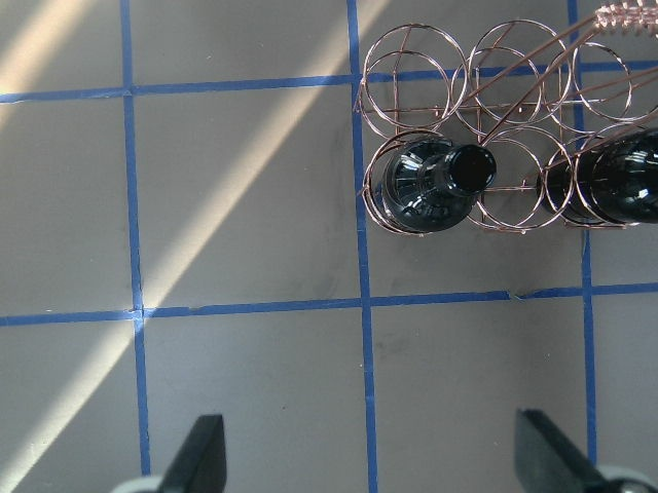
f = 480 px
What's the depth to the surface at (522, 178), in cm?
About 50.5 centimetres
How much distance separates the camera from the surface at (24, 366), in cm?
About 51.1 centimetres
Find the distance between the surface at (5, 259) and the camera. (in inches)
About 20.1 inches
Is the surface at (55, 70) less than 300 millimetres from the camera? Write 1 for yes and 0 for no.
0
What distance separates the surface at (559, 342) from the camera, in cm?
About 51.0 centimetres
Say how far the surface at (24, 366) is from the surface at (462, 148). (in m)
About 0.514 metres
